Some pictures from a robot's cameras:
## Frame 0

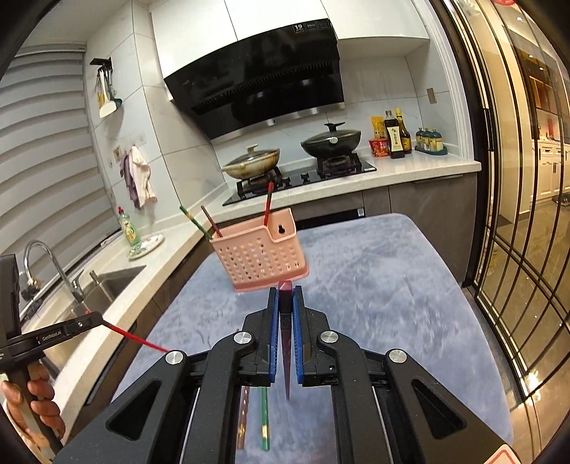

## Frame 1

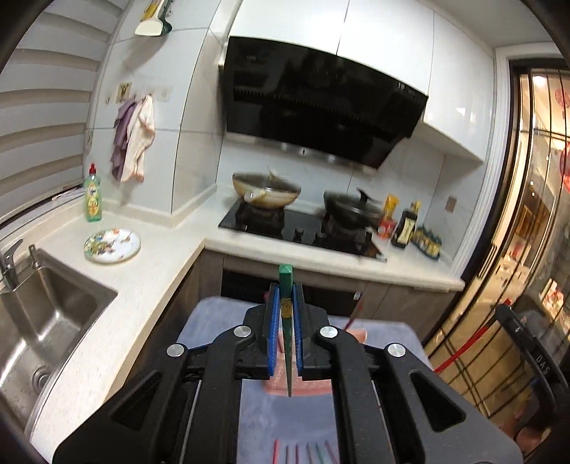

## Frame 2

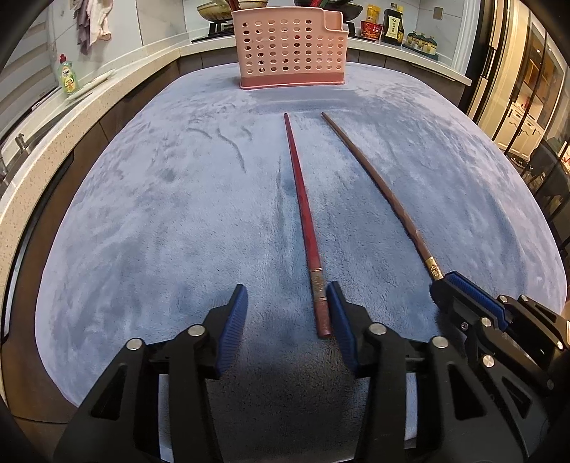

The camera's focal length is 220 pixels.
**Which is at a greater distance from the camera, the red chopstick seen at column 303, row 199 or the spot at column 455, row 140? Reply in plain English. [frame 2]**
Of the red chopstick seen at column 303, row 199 and the spot at column 455, row 140, the camera is farther from the spot at column 455, row 140.

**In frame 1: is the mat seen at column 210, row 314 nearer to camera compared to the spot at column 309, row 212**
yes

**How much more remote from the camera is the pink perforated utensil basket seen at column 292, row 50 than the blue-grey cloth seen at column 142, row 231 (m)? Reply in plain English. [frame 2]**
The pink perforated utensil basket seen at column 292, row 50 is farther from the camera than the blue-grey cloth seen at column 142, row 231 by 0.110 m.

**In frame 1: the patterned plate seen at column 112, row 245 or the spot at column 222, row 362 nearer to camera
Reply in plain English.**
Measured from the camera, the closer of the patterned plate seen at column 112, row 245 and the spot at column 222, row 362 is the spot at column 222, row 362.

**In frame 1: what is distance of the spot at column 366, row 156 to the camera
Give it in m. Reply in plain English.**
Looking through the camera, the spot at column 366, row 156 is about 1.111 m away.

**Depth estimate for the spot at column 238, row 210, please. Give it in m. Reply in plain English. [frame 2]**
From the lens, the spot at column 238, row 210 is about 0.156 m away.

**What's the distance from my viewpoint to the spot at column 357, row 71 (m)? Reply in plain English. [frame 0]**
The depth of the spot at column 357, row 71 is 1.048 m.

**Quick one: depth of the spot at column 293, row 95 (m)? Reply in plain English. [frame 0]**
The photo places the spot at column 293, row 95 at a depth of 1.080 m.

